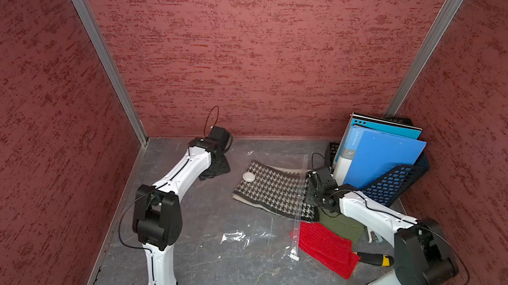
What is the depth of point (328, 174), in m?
0.728
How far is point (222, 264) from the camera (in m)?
0.846
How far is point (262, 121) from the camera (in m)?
1.169
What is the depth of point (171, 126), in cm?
120.9
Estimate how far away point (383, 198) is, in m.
0.947
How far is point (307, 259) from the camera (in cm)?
86.0
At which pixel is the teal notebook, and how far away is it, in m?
(369, 121), 0.878 m
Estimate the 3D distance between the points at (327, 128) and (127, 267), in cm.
103.7
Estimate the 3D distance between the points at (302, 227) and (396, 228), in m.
0.446
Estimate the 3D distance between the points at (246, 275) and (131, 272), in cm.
39.3
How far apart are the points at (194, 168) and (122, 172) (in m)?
0.639
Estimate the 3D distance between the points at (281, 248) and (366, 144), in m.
0.487
